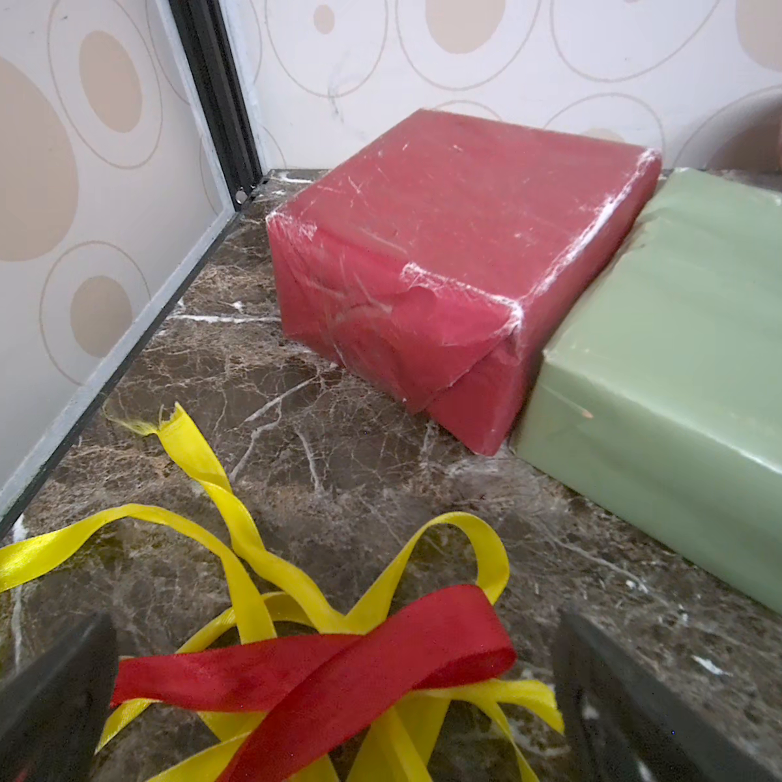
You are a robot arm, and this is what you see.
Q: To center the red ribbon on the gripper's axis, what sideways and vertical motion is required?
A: 0.003 m left, then 0.039 m down.
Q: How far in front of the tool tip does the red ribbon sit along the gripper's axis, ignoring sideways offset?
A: 0.014 m.
